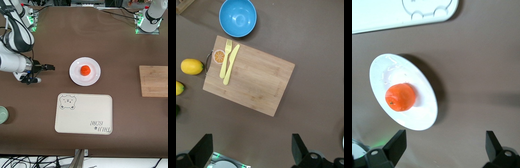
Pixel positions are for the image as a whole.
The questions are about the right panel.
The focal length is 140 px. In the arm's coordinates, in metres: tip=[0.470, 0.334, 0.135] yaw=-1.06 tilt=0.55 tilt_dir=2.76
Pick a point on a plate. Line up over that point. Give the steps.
Plate: pixel (381, 70)
Going straight down, the gripper lands at: (480, 86)
Offset right in the image ≈ -0.256 m
Offset up in the image ≈ 0.007 m
Image right, in the arm's axes = (cos(yaw), sin(yaw)) = (cos(-1.06), sin(-1.06)) = (0.489, -0.872)
Image up, in the arm's axes = (-sin(yaw), cos(yaw)) = (0.872, 0.489)
Move = offset right × image right + offset up × image up = -0.256 × (0.489, -0.872) + 0.007 × (0.872, 0.489) = (-0.119, 0.227) m
New position = tip + move = (0.470, 0.334) + (-0.119, 0.227) = (0.351, 0.561) m
Length of the move = √((-0.119)² + 0.227²) = 0.256 m
Lined up to begin with (within 0.02 m)? 0.256 ≥ 0.02, so no
